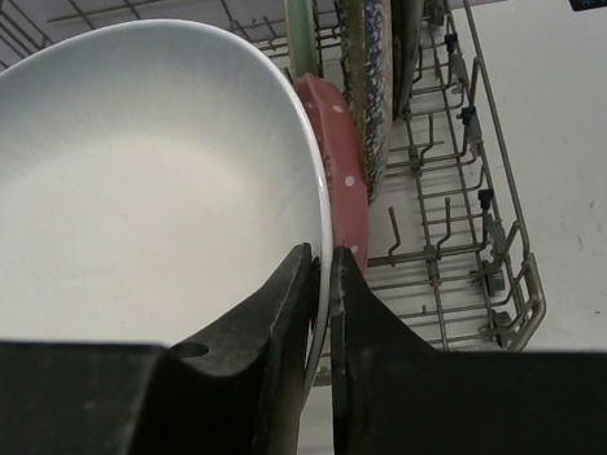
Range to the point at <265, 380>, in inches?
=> Looks like 2.8 inches.
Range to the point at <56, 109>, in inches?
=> Looks like 9.2 inches.
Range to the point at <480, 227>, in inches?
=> Looks like 19.1 inches.
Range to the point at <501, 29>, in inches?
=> Looks like 23.4 inches.
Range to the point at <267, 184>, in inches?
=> Looks like 7.8 inches.
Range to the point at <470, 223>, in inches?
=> Looks like 18.9 inches.
